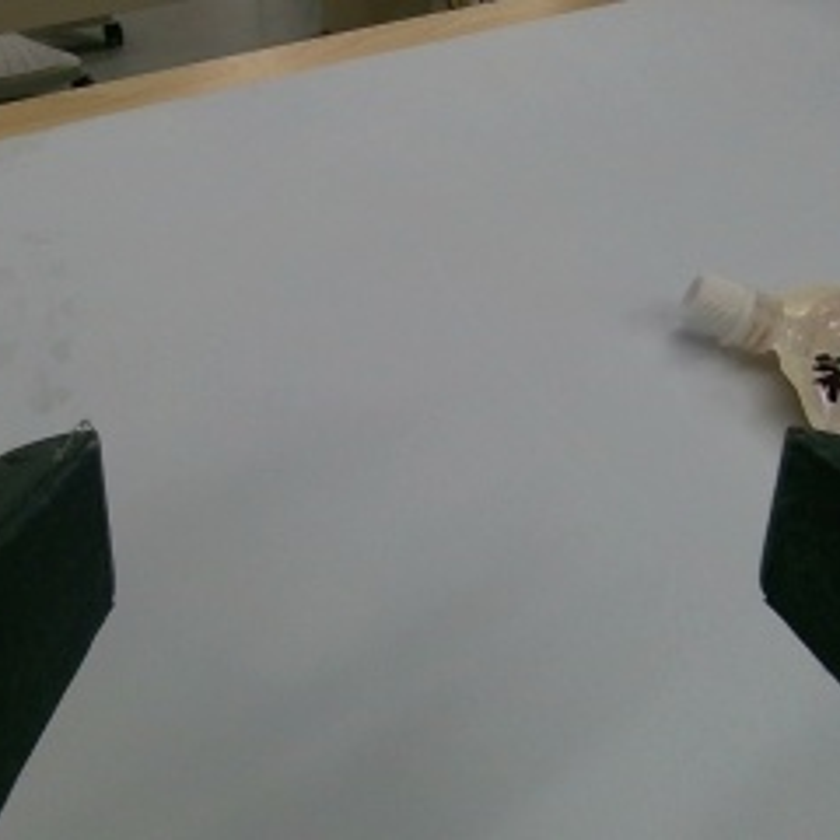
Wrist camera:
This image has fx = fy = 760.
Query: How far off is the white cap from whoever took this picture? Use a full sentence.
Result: Looking through the camera, the white cap is about 236 millimetres away.
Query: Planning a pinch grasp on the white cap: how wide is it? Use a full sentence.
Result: The white cap is roughly 21 millimetres across.
